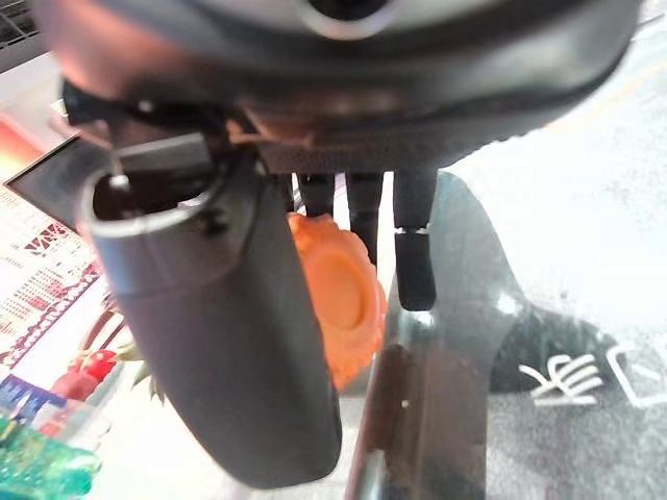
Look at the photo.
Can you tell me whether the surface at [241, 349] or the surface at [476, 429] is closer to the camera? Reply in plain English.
The surface at [241, 349] is closer to the camera.
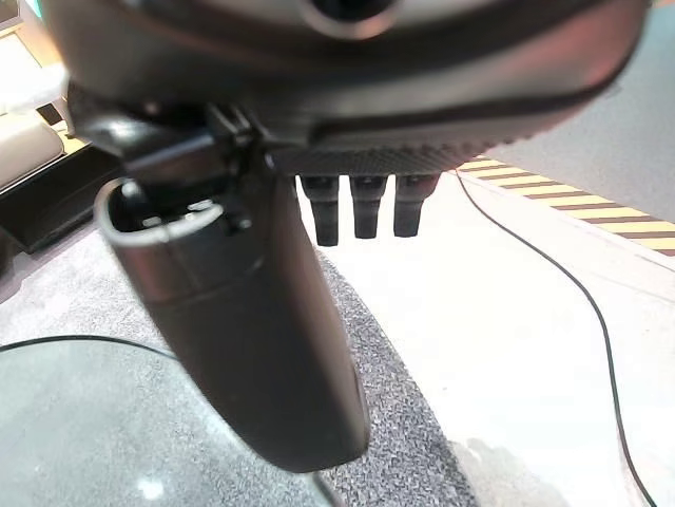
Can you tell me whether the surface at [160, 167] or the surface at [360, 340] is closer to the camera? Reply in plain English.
The surface at [160, 167] is closer to the camera.
